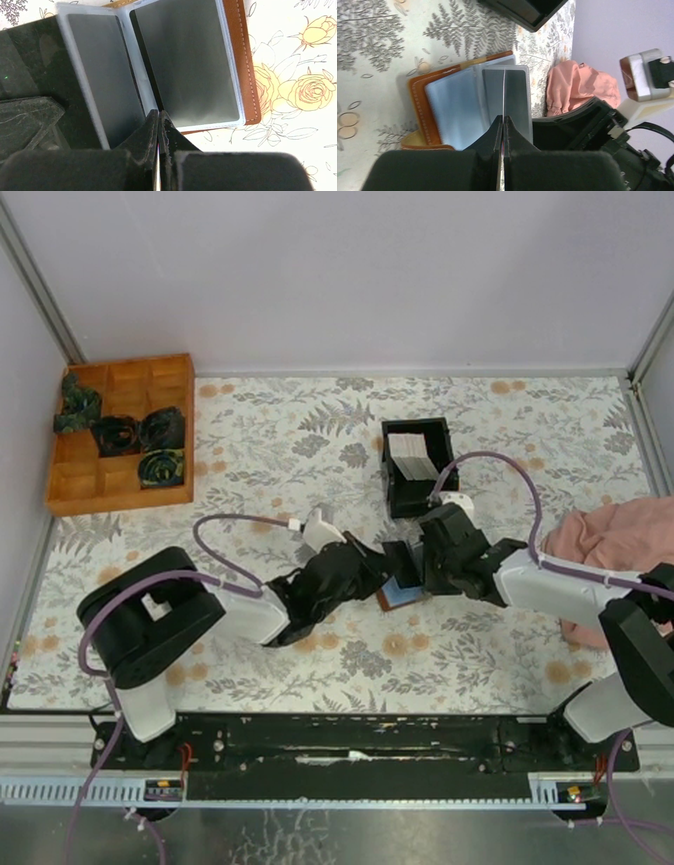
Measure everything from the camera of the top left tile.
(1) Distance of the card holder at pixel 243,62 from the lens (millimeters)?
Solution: 138
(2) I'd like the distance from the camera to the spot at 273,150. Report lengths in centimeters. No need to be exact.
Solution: 16
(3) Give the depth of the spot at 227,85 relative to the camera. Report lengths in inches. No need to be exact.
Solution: 6
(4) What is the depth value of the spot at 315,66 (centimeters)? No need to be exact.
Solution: 14
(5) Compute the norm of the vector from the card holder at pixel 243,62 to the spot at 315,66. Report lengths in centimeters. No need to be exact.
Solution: 5
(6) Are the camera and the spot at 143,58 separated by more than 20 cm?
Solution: no
